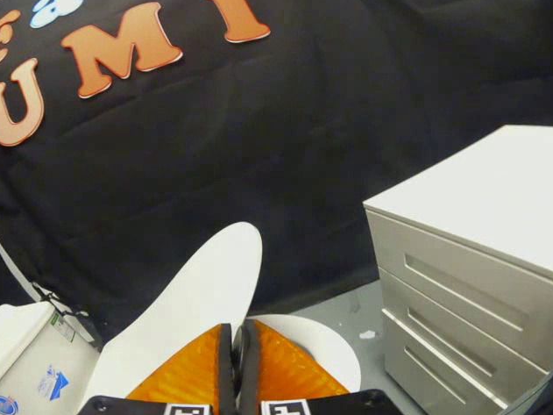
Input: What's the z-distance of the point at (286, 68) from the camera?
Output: Around 830mm.
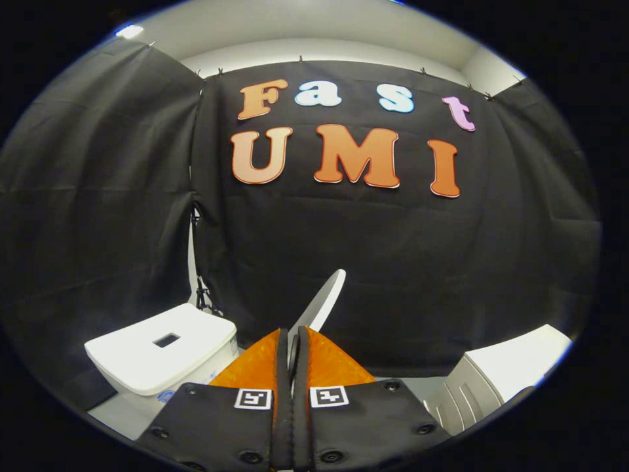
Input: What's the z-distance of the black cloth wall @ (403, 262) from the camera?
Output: Around 865mm.
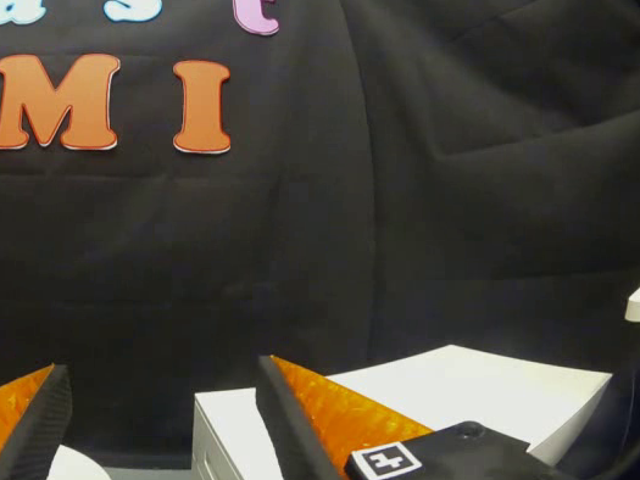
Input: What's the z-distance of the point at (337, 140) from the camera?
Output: Around 1217mm.
